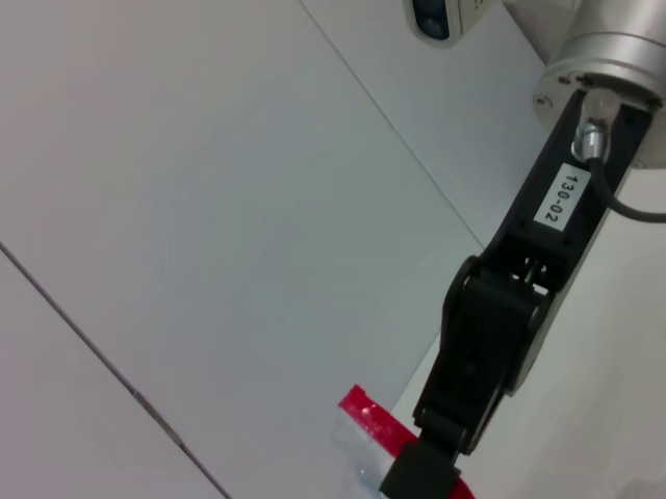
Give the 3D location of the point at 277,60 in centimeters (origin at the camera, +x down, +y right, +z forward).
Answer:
(-16.3, -4.1, 54.1)

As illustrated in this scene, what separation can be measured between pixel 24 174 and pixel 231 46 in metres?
0.205

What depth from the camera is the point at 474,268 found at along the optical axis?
0.188 metres

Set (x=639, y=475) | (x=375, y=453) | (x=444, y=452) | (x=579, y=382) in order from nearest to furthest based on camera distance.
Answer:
(x=444, y=452) → (x=639, y=475) → (x=579, y=382) → (x=375, y=453)

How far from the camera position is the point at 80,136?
410mm

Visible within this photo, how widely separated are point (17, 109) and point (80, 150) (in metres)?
0.042

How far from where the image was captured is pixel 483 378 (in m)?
0.189

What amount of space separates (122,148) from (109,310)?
0.111 m

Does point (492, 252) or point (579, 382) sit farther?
point (579, 382)

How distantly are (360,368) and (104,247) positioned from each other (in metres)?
0.219

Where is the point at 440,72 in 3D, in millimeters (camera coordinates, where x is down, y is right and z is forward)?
(-197, 125, 695)

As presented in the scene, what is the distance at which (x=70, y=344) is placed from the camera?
1.223 ft

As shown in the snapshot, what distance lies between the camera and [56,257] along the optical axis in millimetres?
380

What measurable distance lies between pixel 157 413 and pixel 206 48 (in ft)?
0.912

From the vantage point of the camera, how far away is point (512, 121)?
762 millimetres

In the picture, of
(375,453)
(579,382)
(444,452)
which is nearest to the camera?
(444,452)

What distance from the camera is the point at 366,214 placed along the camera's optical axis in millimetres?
561

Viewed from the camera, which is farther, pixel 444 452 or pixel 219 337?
pixel 219 337

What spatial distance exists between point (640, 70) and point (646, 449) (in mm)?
201

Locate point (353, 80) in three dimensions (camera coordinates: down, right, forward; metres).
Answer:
(-0.162, 0.026, 0.596)

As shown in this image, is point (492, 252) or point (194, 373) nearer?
point (492, 252)

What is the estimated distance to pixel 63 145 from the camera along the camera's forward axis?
0.401m

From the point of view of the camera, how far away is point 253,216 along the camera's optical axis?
18.91 inches
